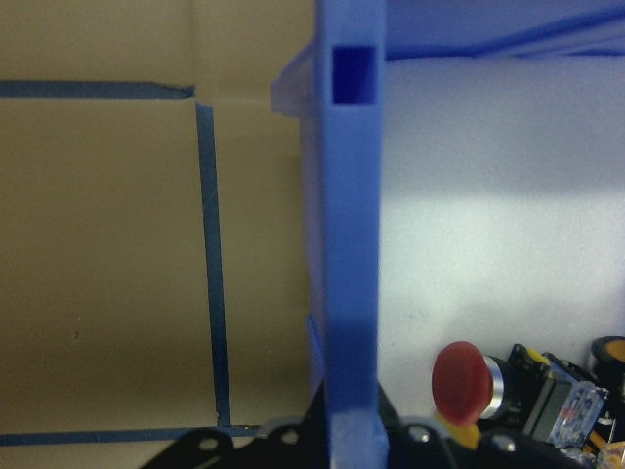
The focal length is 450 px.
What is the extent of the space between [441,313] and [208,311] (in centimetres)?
16.3

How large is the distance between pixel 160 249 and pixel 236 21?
0.493ft

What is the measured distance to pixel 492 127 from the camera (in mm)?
203

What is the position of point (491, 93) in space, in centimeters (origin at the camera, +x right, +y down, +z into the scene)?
(7.7, -6.2, 19.9)

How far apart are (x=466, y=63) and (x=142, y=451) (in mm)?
336

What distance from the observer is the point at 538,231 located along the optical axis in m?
0.218

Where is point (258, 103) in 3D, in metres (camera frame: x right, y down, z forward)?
(-0.036, -0.081, 0.280)

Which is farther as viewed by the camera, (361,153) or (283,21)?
(283,21)

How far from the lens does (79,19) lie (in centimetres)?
25.9

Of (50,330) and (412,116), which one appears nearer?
(412,116)

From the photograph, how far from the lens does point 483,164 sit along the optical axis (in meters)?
0.207

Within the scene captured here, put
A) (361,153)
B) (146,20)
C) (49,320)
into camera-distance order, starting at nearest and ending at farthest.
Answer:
(361,153) < (146,20) < (49,320)

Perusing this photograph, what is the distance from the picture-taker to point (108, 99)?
27.2 centimetres

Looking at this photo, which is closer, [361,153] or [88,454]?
[361,153]

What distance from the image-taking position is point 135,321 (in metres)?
0.309

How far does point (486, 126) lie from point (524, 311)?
9.5cm

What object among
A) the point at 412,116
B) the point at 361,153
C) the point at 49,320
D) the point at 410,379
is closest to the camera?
the point at 361,153

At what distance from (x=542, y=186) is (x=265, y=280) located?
18.0 centimetres

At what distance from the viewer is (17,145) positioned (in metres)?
0.273

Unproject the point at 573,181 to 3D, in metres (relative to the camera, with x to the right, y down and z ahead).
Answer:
(0.122, -0.025, 0.214)

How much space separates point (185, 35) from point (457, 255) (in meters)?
0.199

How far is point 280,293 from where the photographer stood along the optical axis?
0.312 m

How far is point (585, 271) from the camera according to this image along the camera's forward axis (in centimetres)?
22.7
